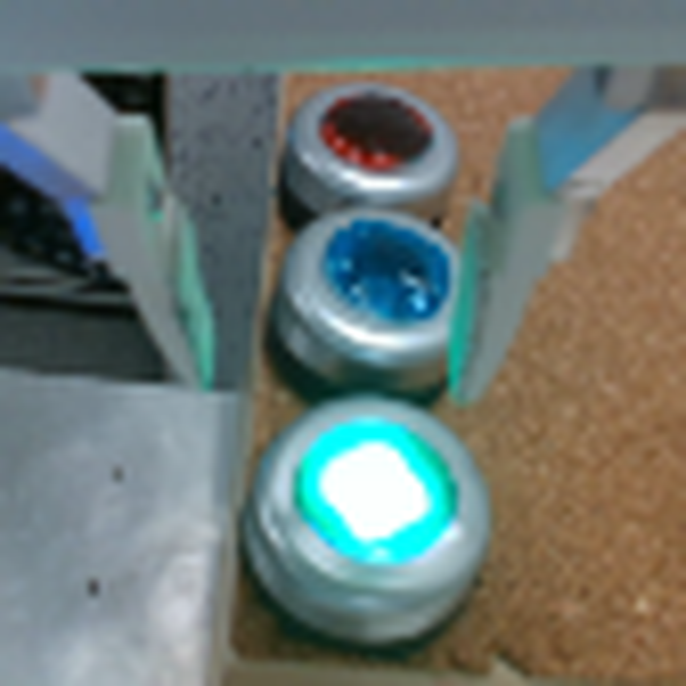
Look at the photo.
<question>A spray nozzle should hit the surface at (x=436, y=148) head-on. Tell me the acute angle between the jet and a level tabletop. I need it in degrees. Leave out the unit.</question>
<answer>78</answer>
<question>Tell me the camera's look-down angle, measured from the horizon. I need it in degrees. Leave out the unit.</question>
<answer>50</answer>
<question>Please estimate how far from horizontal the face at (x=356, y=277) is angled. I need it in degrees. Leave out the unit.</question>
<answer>9</answer>
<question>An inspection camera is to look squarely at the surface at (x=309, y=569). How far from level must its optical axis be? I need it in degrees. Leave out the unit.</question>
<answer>53</answer>
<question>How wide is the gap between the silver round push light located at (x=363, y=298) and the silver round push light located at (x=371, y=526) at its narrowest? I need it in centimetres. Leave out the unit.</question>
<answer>1.6</answer>
